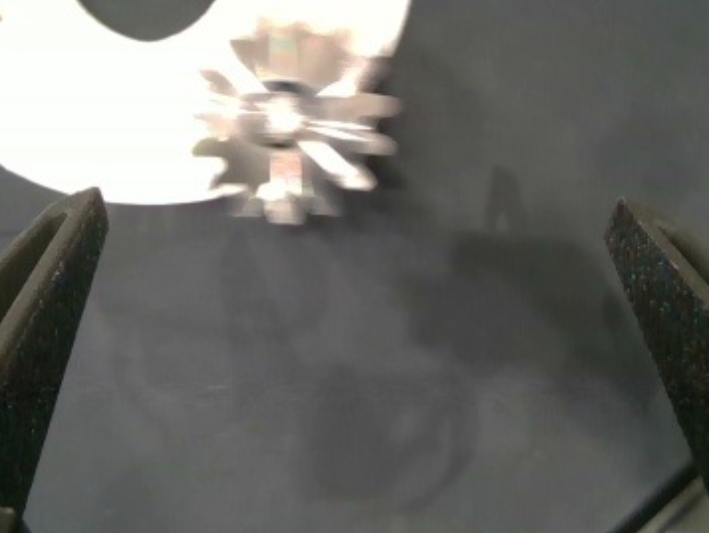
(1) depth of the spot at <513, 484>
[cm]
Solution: Approximately 23.8 centimeters.
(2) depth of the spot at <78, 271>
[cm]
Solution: Approximately 10.8 centimeters.
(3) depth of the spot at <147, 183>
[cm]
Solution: Approximately 17.6 centimeters.
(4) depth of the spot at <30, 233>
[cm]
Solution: Approximately 10.2 centimeters.
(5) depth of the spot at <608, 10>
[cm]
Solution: Approximately 19.4 centimeters.
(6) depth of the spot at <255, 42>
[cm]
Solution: Approximately 15.9 centimeters.
